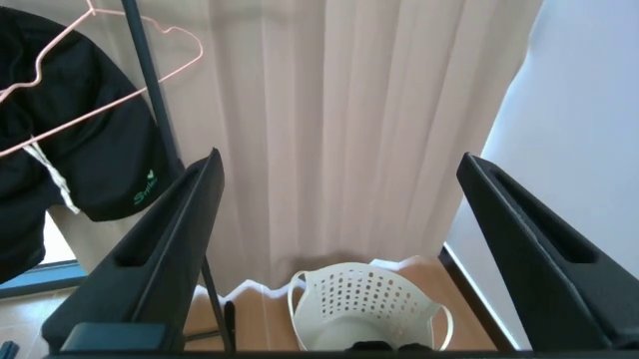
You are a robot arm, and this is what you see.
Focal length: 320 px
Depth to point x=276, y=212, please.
4ft
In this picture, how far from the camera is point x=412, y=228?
4ft
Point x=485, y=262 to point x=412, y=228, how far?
1ft
